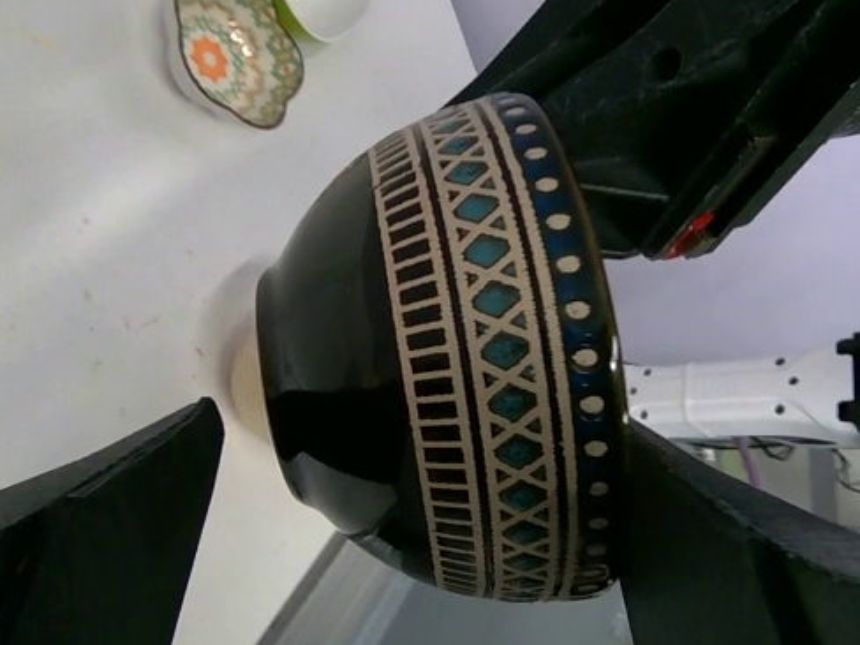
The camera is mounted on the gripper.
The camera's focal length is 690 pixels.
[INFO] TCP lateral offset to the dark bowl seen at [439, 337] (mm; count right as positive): 7
